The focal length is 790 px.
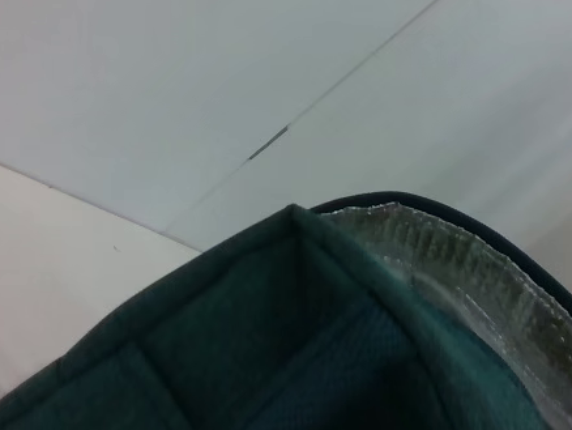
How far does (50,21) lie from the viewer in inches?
16.99

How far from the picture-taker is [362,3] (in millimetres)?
577

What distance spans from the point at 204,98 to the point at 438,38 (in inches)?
9.23

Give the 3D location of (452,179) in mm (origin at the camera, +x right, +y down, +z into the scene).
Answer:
(210, -45, 1001)

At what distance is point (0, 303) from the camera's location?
401 millimetres

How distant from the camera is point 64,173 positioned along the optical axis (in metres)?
0.55

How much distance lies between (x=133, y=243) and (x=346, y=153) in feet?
0.78

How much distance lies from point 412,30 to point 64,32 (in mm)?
308

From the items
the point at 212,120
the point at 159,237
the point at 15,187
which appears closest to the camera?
the point at 15,187

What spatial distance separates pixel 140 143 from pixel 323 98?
0.548ft

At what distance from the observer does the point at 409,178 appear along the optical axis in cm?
91.1

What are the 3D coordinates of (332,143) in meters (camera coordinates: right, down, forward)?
(0.042, -0.066, 0.726)

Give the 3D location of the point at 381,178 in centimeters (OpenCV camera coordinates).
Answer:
(10.4, -4.0, 86.1)

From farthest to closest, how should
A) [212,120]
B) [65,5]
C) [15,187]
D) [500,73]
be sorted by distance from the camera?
[500,73] → [212,120] → [15,187] → [65,5]

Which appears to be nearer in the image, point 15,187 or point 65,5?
point 65,5

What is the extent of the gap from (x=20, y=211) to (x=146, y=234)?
0.575 ft

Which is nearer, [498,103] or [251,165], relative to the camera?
[251,165]

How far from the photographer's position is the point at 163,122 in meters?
0.56

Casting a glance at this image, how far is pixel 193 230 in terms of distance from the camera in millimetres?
714

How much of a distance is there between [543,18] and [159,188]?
1.370 feet

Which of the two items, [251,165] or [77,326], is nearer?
[77,326]

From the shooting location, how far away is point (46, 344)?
0.41m

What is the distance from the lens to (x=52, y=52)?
45.1cm
